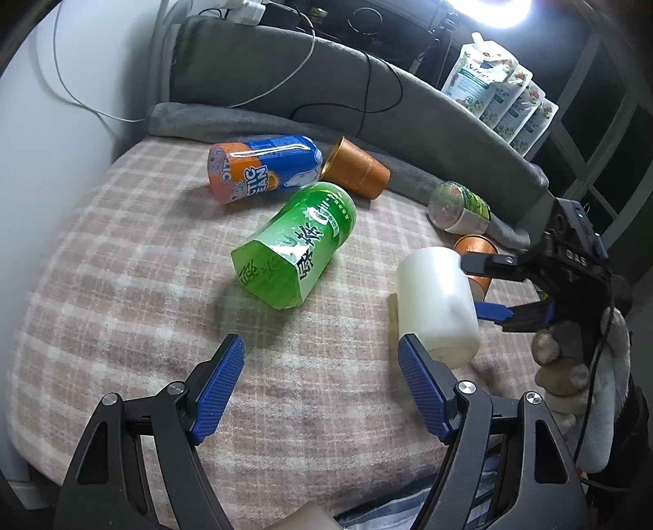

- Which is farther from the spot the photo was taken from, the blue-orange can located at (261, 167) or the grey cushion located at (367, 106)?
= grey cushion
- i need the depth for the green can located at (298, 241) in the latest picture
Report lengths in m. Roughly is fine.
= 0.17
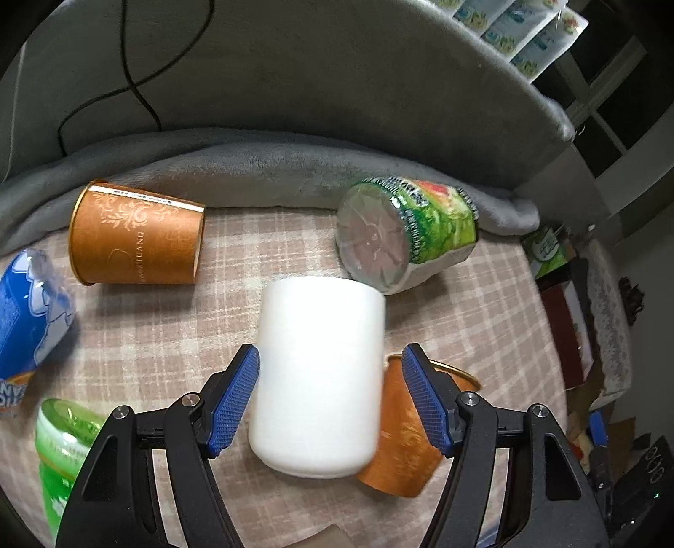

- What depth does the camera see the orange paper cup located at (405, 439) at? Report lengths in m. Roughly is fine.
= 0.12
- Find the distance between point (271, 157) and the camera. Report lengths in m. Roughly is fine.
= 0.17
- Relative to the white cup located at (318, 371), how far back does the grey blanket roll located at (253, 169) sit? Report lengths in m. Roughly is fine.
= 0.07
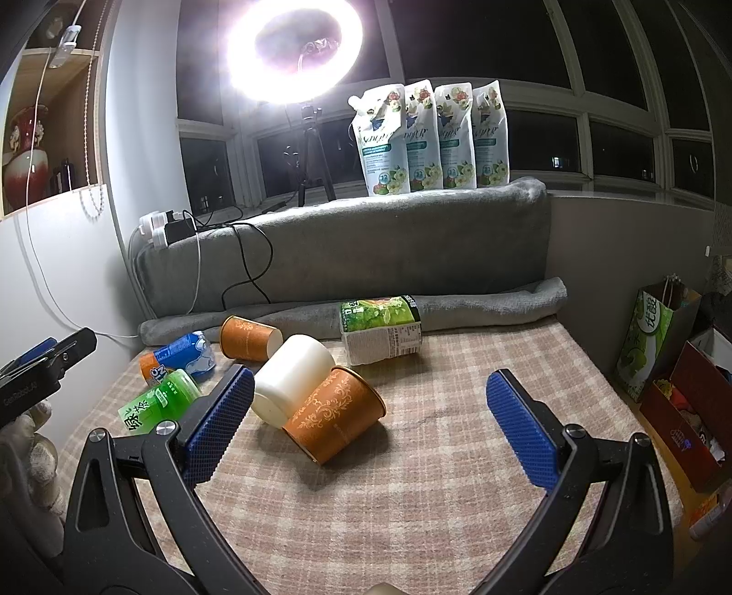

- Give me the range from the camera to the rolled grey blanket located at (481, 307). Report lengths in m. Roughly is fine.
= 0.38
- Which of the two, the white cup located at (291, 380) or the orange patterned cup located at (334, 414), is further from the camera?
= white cup
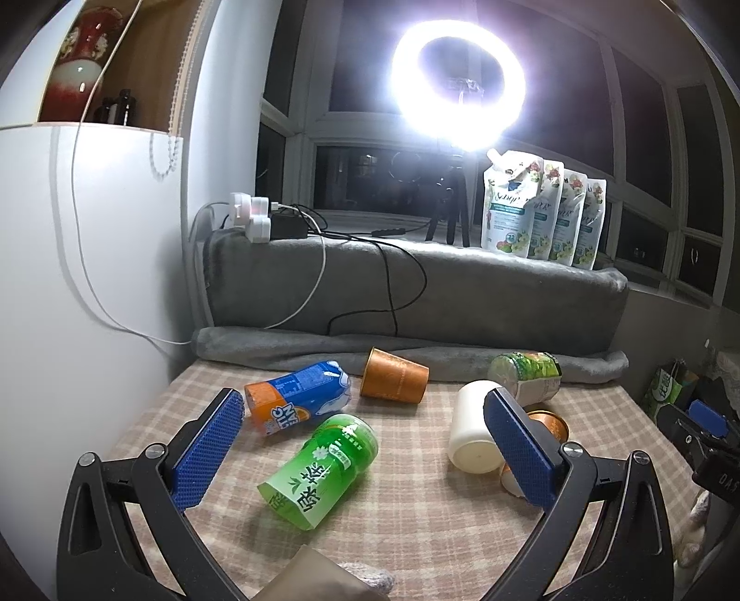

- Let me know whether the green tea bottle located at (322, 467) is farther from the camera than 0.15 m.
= Yes
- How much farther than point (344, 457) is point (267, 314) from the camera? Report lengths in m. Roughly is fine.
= 0.24
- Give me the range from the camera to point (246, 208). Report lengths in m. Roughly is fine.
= 0.39
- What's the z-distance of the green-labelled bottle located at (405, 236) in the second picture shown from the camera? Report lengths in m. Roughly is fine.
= 0.15
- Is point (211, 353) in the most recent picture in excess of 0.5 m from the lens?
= No
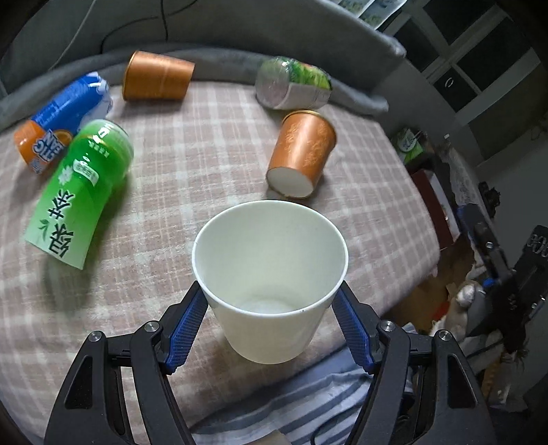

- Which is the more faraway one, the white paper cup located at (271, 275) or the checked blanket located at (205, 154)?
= checked blanket
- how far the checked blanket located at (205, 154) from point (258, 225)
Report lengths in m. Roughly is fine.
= 0.14
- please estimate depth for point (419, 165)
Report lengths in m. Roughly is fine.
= 0.69
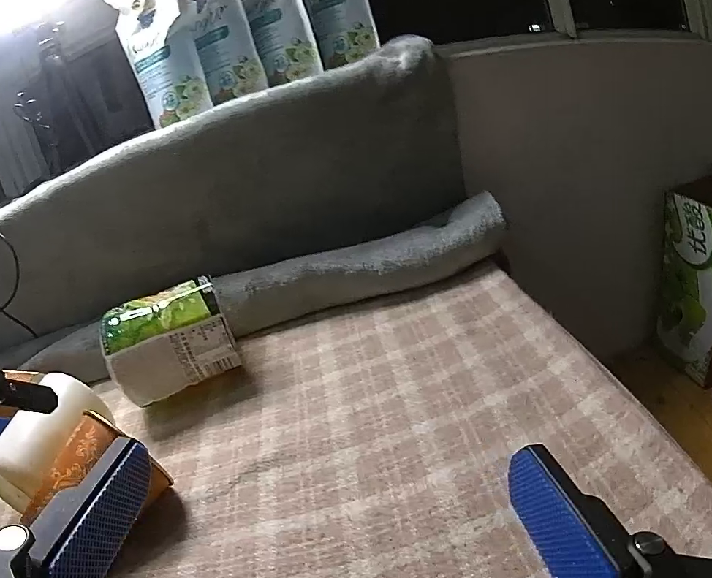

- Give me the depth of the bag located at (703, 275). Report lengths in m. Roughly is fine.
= 0.43
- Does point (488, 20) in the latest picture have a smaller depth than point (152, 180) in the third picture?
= No
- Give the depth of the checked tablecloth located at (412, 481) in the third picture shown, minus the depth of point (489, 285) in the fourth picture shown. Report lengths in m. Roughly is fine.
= -0.22
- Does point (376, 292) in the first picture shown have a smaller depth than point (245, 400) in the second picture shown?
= No
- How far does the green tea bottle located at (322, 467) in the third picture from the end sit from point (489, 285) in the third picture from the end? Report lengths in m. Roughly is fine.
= 0.35
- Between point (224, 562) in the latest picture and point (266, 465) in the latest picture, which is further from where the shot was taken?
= point (266, 465) in the latest picture
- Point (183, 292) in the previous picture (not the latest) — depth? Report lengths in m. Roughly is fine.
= 0.16
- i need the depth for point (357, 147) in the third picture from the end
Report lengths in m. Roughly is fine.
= 1.05
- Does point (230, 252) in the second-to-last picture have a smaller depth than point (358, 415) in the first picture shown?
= Yes
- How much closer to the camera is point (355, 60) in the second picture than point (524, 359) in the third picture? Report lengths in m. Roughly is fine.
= 0.18
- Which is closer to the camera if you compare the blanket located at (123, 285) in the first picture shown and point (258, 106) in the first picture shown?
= blanket located at (123, 285) in the first picture shown
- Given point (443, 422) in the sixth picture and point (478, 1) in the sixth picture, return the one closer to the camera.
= point (443, 422) in the sixth picture
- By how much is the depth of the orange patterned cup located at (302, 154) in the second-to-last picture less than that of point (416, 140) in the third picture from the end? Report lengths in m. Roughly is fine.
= 0.79
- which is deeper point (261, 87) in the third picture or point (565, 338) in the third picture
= point (261, 87) in the third picture
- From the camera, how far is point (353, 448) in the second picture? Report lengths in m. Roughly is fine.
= 0.10
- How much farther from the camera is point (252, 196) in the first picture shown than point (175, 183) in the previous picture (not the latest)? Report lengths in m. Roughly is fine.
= 0.08
